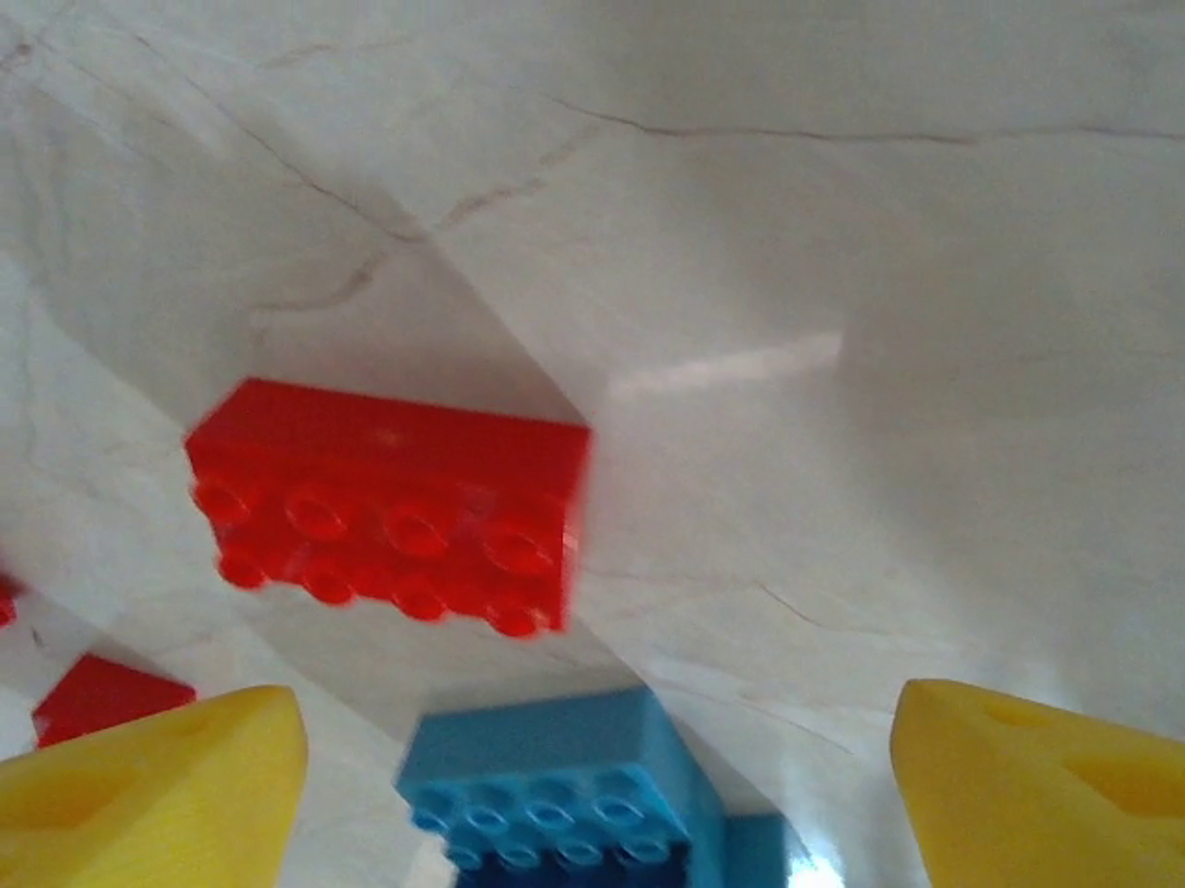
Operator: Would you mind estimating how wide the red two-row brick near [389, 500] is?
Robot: about 1.3 in
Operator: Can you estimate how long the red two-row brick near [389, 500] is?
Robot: about 2.4 in
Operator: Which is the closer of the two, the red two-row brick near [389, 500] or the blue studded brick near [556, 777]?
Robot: the red two-row brick
